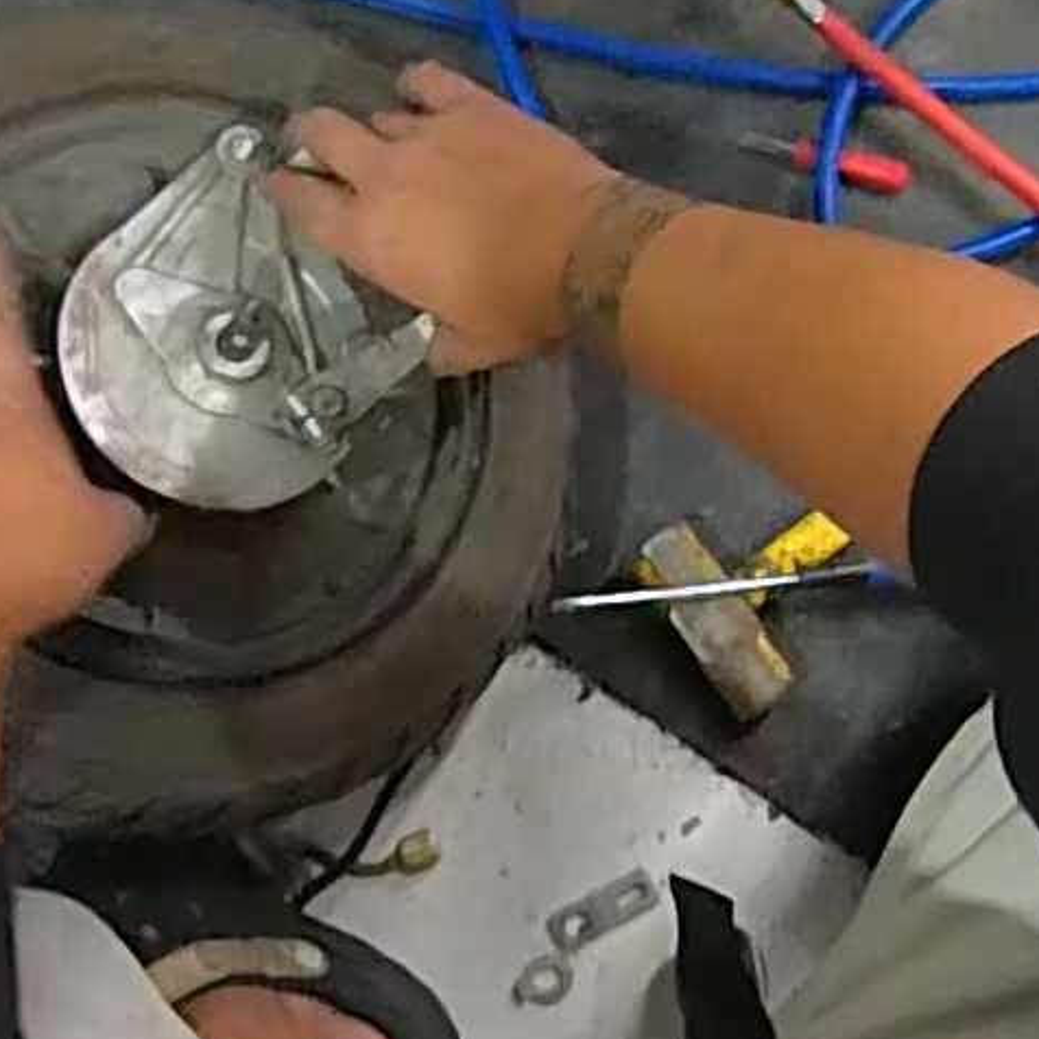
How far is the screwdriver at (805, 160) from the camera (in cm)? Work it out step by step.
Opposite edges: (736, 142), (913, 181)
True span across the view ≈ 10.2 cm
Span in pixels = √((913 − 736)² + (181 − 142)²) = 181 px
Focal length ≈ 1340 px
Depth = focal length × true span ÷ span in pixels = 1340 × 10.2 ÷ 181 = 75.5 cm
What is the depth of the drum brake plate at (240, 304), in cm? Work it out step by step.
Opposite edges: (100, 461), (330, 256)
True span across the view ≈ 12.8 cm
Span in pixels = √((330 − 100)² + (461 − 256)²) = 308 px
Depth = focal length × true span ÷ span in pixels = 1340 × 12.8 ÷ 308 = 55.7 cm
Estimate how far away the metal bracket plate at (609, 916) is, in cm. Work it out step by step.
Opposite edges: (549, 943), (655, 880)
True span across the view ≈ 7.0 cm
Span in pixels = √((655 − 549)² + (943 − 880)²) = 123 px
Depth = focal length × true span ÷ span in pixels = 1340 × 7.0 ÷ 123 = 76.3 cm
